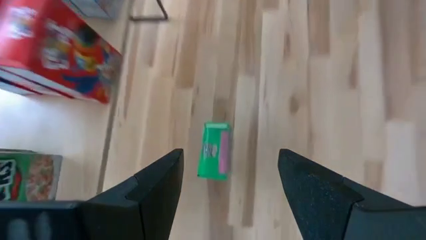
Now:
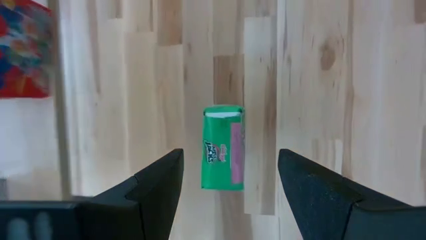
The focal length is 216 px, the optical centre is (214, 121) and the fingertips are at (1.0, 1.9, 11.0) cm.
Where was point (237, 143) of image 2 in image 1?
[225, 145]
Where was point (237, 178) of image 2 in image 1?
[222, 169]
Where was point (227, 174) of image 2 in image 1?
[216, 166]
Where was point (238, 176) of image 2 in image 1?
[223, 168]
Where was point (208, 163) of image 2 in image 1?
[203, 156]
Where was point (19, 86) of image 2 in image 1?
[98, 92]
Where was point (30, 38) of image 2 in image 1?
[110, 68]
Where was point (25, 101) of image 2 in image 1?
[93, 104]
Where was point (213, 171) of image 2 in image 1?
[206, 163]
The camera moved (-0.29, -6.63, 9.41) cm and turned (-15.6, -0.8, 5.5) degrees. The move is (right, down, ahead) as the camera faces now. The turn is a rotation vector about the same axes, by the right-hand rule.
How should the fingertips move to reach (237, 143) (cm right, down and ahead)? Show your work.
In image 1: (225, 145)
Lens distortion: small
Corrected for the turn = (225, 145) rotated by (15.6, 0.8, -5.5) degrees = (228, 85)
Shift in y = 85 - 143 = -58 px
Pixels from centre = 85 - 121 = -36 px
Depth = (focal length × move down - pixels from centre × move ahead) / shift = (216 × (-6.63) - (-36) × 9.41) / (-58) = (-1432.08 - (-338.76)) / (-58) = -1093.32 / (-58) = 18.9 cm
Right of the camera = (x - centre x) × depth / focal length = (237 - 214) × 18.9 / 216 = 2.0 cm
Down from the camera = (y - centre y) × depth / focal length = (143 - 121) × 18.9 / 216 = 1.9 cm
From the fingertips = (right, down, depth) - fingertips = (2.0, 1.9, 18.9) - (1.0, 1.9, 11.0) = (1.0, 0.0, 7.9) cm
Between the fingers? no
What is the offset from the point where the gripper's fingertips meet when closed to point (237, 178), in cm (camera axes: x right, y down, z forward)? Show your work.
In image 1: (222, 169)
Lens distortion: small
Corrected for the turn = (222, 169) rotated by (15.6, 0.8, -5.5) degrees = (226, 108)
Shift in y = 108 - 178 = -70 px
Pixels from centre = 108 - 121 = -13 px
Depth = (focal length × move down - pixels from centre × move ahead) / shift = (216 × (-6.63) - (-13) × 9.41) / (-70) = (-1432.08 - (-122.33)) / (-70) = -1309.75 / (-70) = 18.7 cm
Right of the camera = (x - centre x) × depth / focal length = (237 - 214) × 18.7 / 216 = 2.0 cm
Down from the camera = (y - centre y) × depth / focal length = (178 - 121) × 18.7 / 216 = 4.9 cm
From the fingertips = (right, down, depth) - fingertips = (2.0, 4.9, 18.7) - (1.0, 1.9, 11.0) = (1.0, 3.0, 7.7) cm
Between the fingers? no
